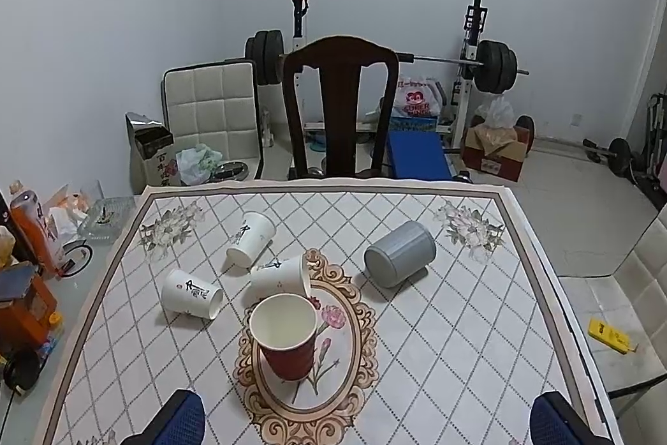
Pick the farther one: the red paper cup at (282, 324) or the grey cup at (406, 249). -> grey cup
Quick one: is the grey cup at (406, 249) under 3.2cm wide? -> No
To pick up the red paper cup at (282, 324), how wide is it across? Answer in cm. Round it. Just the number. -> 8
